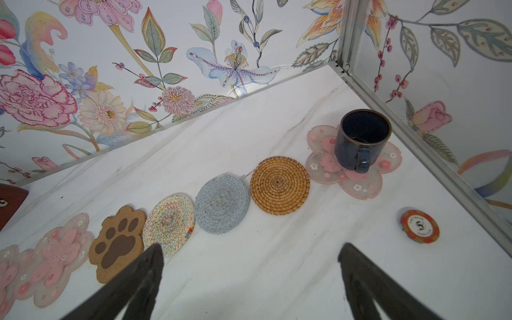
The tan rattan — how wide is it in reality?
It's about 10.7 centimetres across.
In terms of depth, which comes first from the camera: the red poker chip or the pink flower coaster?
The red poker chip sits closer.
